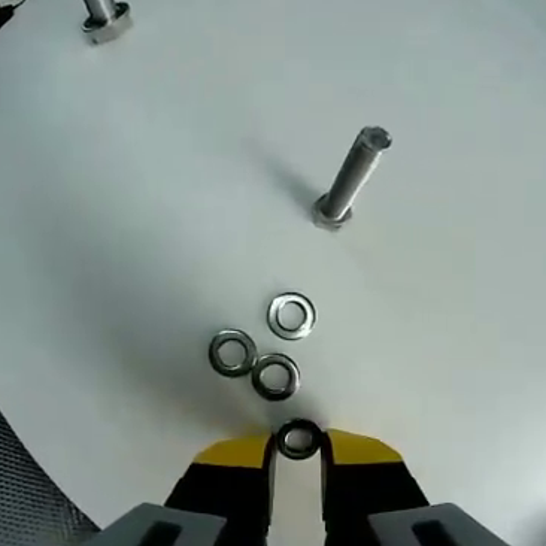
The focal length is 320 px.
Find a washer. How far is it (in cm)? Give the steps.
Position in the image: (288, 299)
Edges: (267, 316), (315, 316)
Size in pixels = 315 - 267 = 48 px
True size ≈ 1.9 cm
Depth = focal length × true size / size in pixels = 320 × 1.9 / 48 = 12.7 cm
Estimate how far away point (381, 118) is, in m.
0.14
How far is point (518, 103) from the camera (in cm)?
16.0
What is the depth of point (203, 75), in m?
0.14
